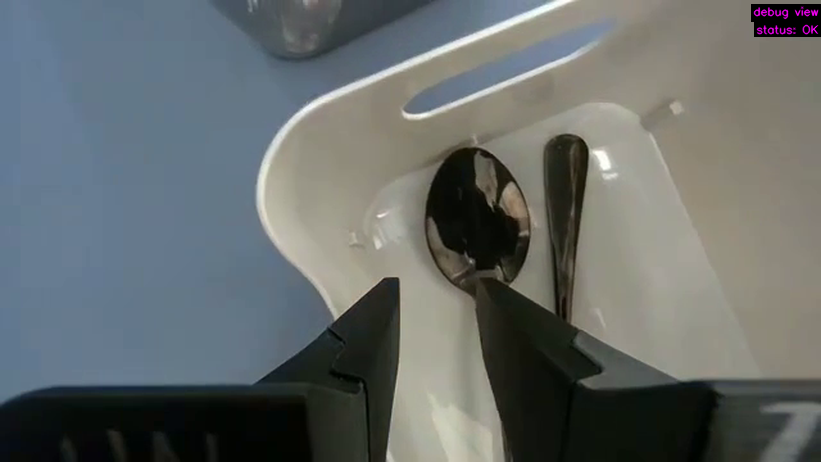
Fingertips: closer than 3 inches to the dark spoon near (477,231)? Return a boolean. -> true
